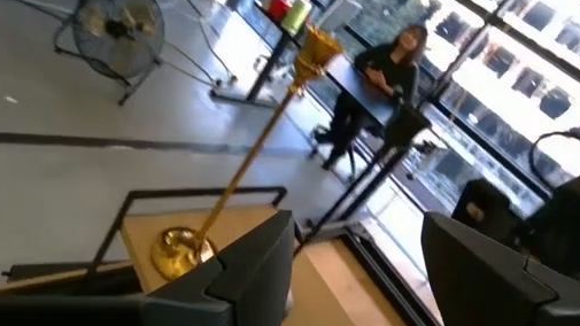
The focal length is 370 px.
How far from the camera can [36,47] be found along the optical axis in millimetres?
2197

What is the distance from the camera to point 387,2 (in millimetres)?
3735

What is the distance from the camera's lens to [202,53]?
3.457m

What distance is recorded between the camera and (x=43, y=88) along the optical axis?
1976 mm

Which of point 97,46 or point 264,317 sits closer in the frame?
point 264,317

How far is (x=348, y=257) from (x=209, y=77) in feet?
8.780

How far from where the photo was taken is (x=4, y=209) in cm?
138.4

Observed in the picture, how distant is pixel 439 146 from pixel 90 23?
7.247 ft

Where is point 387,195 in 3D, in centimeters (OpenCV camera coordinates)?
(77.4, 25.9, 288.0)

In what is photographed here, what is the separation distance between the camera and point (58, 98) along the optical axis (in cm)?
198.1

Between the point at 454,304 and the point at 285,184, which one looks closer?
the point at 454,304

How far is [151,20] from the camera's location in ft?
7.094

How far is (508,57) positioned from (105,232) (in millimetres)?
3276

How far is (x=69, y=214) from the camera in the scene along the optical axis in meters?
1.502

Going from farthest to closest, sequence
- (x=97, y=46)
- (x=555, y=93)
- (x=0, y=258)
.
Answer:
(x=555, y=93) → (x=97, y=46) → (x=0, y=258)

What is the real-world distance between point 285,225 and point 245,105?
3.129 meters

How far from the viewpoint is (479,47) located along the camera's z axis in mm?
3210

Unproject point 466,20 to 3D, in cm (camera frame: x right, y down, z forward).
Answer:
(162.3, -131.2, 325.7)

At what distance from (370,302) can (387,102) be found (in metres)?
2.028

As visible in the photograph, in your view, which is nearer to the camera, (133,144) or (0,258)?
(0,258)

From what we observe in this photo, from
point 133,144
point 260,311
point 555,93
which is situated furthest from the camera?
point 555,93

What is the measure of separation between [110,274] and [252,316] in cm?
42.9

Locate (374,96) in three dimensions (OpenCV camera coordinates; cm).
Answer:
(57.2, -44.1, 244.6)
